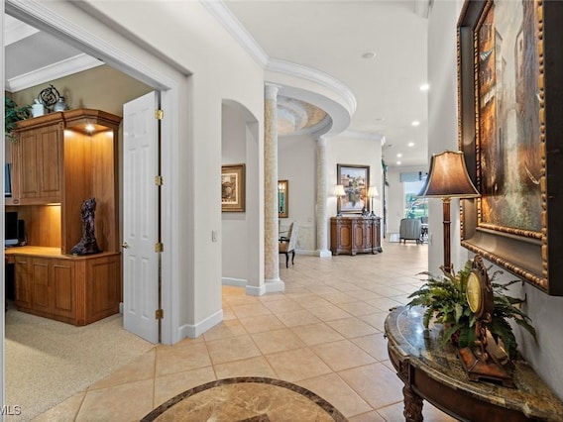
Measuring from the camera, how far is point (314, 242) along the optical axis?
837 centimetres

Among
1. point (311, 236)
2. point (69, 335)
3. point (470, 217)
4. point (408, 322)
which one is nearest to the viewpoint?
point (408, 322)

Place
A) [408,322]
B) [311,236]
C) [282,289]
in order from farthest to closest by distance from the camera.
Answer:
[311,236] > [282,289] > [408,322]

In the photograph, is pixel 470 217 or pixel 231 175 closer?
pixel 470 217

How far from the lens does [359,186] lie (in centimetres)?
905

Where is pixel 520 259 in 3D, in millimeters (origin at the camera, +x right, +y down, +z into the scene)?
(851, 171, 1093)

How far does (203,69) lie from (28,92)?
315 cm

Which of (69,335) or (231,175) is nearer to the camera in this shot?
(69,335)

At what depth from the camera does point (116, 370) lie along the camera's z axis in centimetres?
236

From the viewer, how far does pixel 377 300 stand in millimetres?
4287

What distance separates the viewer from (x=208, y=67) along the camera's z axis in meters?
3.13

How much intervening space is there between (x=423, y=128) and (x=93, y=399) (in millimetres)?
8947

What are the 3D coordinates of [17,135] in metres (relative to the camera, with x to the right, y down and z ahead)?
(-3.55, -1.02, 3.83)

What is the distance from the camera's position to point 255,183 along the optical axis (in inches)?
171

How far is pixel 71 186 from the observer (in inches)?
141

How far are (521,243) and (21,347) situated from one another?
12.9ft

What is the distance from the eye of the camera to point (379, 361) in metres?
2.58

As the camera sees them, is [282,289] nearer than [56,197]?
No

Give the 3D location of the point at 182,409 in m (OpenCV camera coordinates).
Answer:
(-0.64, 1.29, 1.89)

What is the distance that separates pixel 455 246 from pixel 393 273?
4.20 metres

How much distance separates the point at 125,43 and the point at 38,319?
3.33 metres

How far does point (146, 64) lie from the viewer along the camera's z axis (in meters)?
2.44

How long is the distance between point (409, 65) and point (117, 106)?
14.0ft
